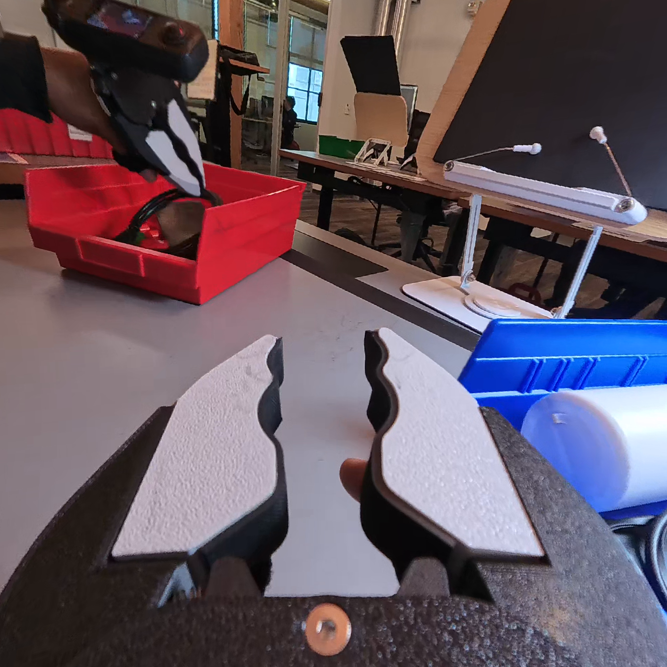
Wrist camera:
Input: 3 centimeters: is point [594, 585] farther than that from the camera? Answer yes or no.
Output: Yes.
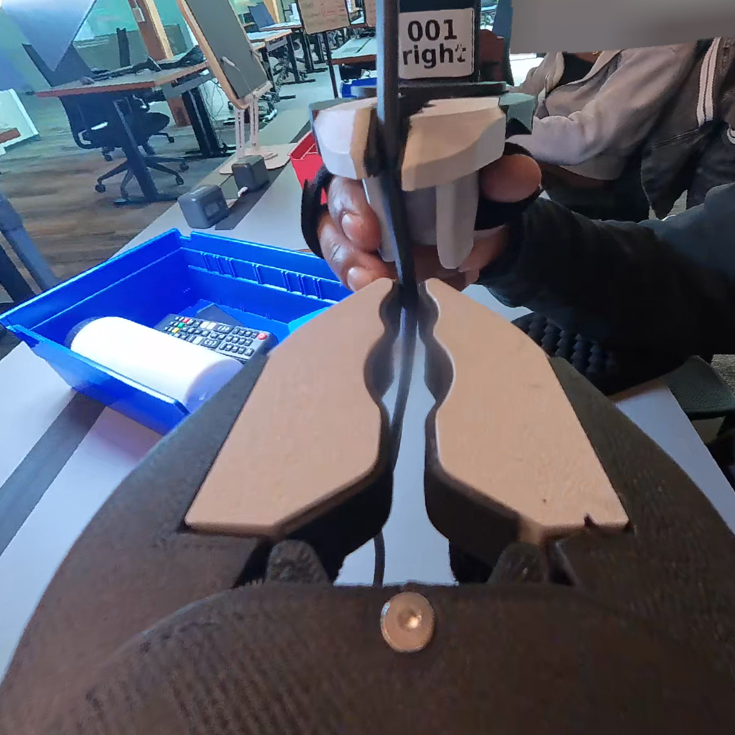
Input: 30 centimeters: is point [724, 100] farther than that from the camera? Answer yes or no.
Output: Yes.
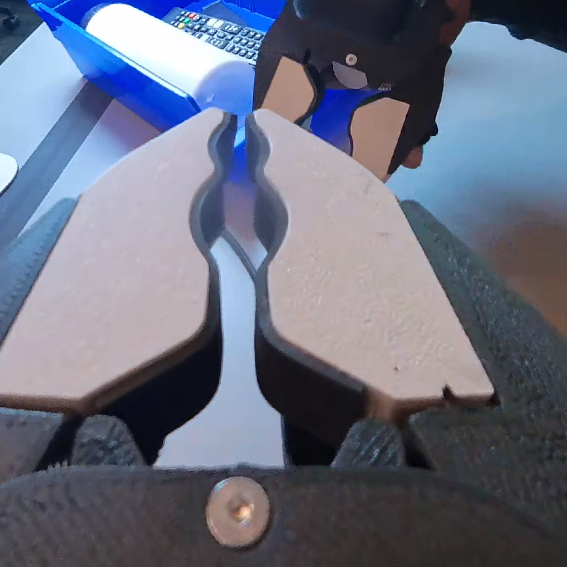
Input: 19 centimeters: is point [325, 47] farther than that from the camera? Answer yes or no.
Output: Yes.
